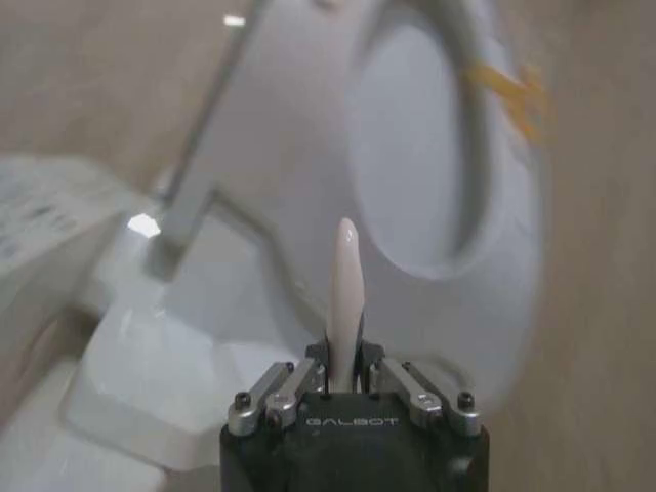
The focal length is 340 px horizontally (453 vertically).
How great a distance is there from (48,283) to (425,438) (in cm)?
23.5

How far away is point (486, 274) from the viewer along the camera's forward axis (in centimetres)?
36.0

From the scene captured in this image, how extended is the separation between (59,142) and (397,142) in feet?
1.507

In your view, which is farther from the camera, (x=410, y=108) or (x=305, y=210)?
(x=410, y=108)

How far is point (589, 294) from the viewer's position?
59.9 centimetres

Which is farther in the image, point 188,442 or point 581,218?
point 581,218

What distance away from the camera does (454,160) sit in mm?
424

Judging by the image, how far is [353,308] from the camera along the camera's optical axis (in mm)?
173

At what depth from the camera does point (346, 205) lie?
29.1 cm

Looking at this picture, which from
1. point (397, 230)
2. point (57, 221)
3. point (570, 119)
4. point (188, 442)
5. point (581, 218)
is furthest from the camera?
point (570, 119)

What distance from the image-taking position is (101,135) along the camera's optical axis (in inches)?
19.12

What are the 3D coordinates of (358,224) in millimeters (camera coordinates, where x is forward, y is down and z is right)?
(296, -17, 25)

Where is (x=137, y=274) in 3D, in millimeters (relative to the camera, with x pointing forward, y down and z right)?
(262, 14, -151)

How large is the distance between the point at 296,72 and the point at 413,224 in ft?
0.638

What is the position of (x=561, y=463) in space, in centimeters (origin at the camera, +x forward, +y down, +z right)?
(53.7, 26.1, 37.7)

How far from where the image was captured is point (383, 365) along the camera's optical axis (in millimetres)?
158

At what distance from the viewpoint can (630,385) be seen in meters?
0.505

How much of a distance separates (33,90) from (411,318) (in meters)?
0.539

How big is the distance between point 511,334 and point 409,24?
0.307 metres

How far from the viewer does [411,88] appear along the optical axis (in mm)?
413

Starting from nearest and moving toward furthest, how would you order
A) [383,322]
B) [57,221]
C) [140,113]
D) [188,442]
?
[57,221]
[188,442]
[383,322]
[140,113]

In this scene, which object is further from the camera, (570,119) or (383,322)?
(570,119)

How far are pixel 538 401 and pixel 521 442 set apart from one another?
0.064m
